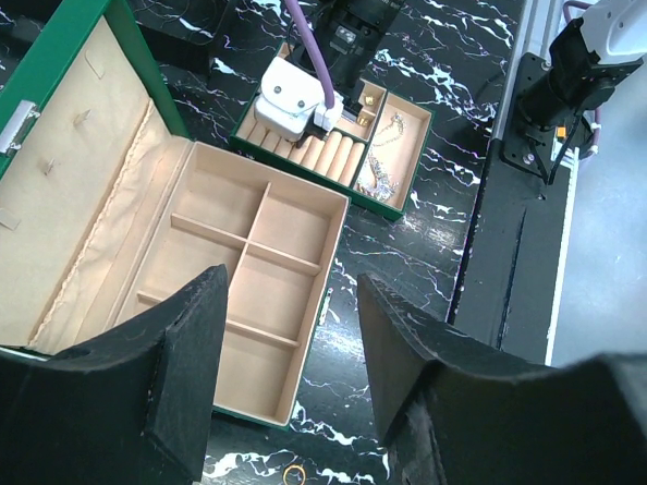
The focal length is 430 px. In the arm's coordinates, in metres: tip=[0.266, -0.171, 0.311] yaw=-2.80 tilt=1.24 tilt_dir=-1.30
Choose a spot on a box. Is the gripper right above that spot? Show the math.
Box: pixel (86, 220)
Going straight down, the gripper lands at: (238, 350)
Offset right in the image ~ -0.127 m
Offset up in the image ~ 0.083 m
Image right, in the arm's axes = (cos(yaw), sin(yaw)) = (cos(-2.80), sin(-2.80)) = (-0.942, -0.335)
Image up, in the arm's axes = (-sin(yaw), cos(yaw)) = (0.335, -0.942)
Move = offset right * image right + offset up * image up = -0.127 * (-0.942, -0.335) + 0.083 * (0.335, -0.942) = (0.147, -0.036) m
Target = tip + move = (0.266, -0.171) + (0.147, -0.036) = (0.413, -0.207) m
Length of the move = sqrt(0.147**2 + (-0.036)**2) = 0.151 m
Lined up (within 0.02 m)? 0.151 >= 0.02, so no
